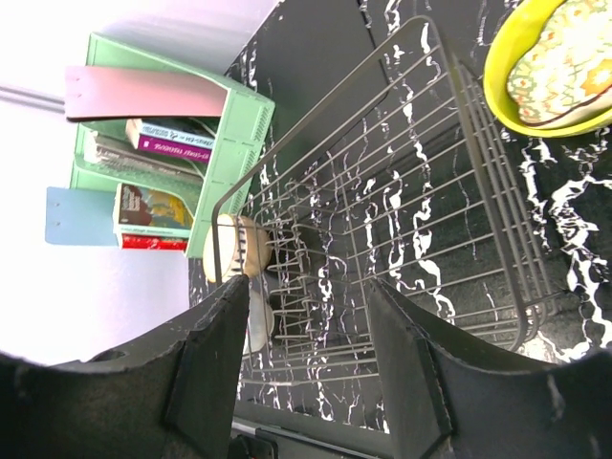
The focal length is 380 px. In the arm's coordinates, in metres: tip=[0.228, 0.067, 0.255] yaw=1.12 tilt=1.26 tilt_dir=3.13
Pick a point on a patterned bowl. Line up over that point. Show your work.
Patterned bowl: at (519, 33)
Spot straight below the gripper: (552, 286)
Gap right in the image: about 0.017 m, after correcting for the viewing angle (in raw pixels, the point is left of the landing spot)
Gap up in the image: about 0.188 m
Image right, in the arm's axes = (cos(yaw), sin(yaw)) = (cos(1.12), sin(1.12)) = (0.436, 0.900)
Image up, in the arm's axes = (-sin(yaw), cos(yaw)) = (-0.900, 0.436)
Move = gap right * image right + gap up * image up = 0.017 * (0.436, 0.900) + 0.188 * (-0.900, 0.436) = (-0.162, 0.097) m
New position = tip + move = (0.228, 0.067) + (-0.162, 0.097) = (0.066, 0.164) m
Distance to move = sqrt((-0.162)^2 + 0.097^2) = 0.189 m
Lined up before moving (within 0.02 m)? 0.189 >= 0.02, so no
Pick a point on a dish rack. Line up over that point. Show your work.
Dish rack: at (411, 203)
Spot straight below the gripper: (552, 286)
Gap right in the image: about -0.129 m
Gap up in the image: about 0.094 m
Image right, in the arm's axes = (cos(yaw), sin(yaw)) = (cos(1.12), sin(1.12)) = (0.436, 0.900)
Image up, in the arm's axes = (-sin(yaw), cos(yaw)) = (-0.900, 0.436)
Move = gap right * image right + gap up * image up = -0.129 * (0.436, 0.900) + 0.094 * (-0.900, 0.436) = (-0.141, -0.075) m
New position = tip + move = (0.228, 0.067) + (-0.141, -0.075) = (0.087, -0.008) m
Distance to move = sqrt((-0.141)^2 + (-0.075)^2) = 0.160 m
Lined up before moving (within 0.02 m)? 0.160 >= 0.02, so no
